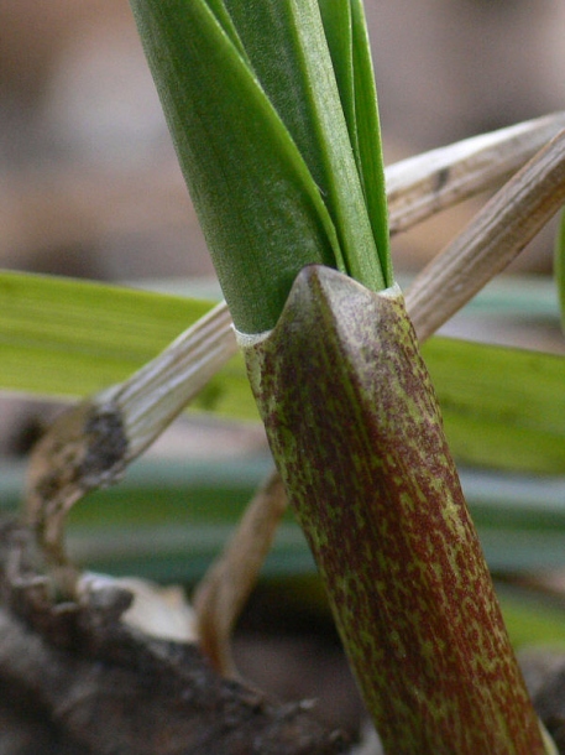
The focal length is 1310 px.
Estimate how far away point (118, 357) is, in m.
0.142
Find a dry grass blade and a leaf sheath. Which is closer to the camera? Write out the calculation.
Dry grass blade: pixel (119, 426), depth ≈ 11.3 cm
Leaf sheath: pixel (387, 520), depth ≈ 9.1 cm
Compare the depths: 9.1 < 11.3
Closer to the camera: leaf sheath
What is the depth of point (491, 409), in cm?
14.8
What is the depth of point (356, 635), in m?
0.095
